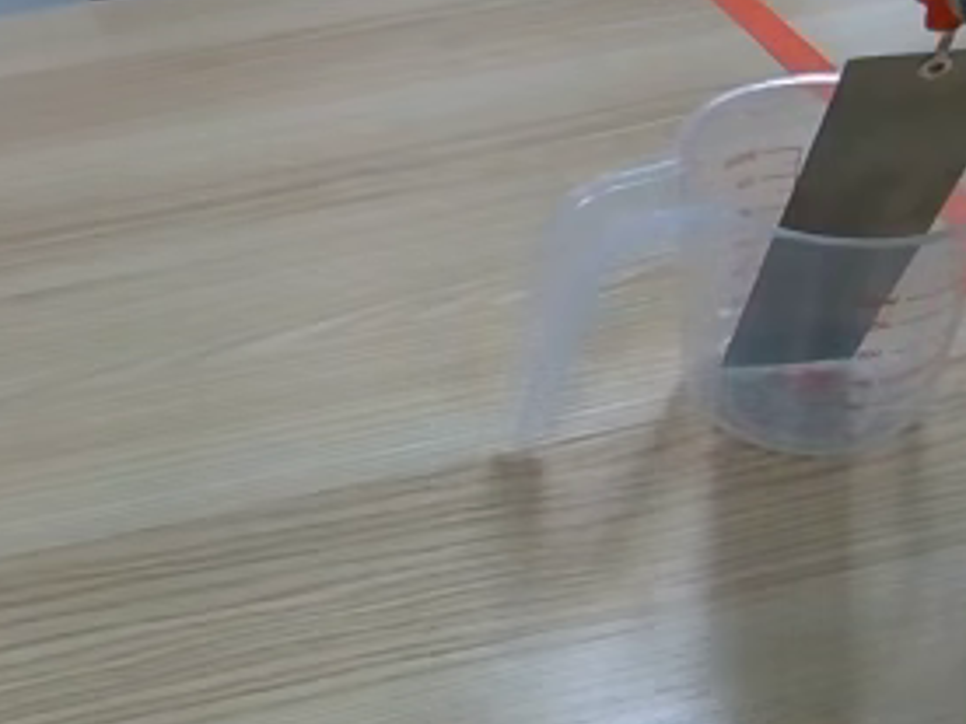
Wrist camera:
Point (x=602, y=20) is 0 mm above the work surface.
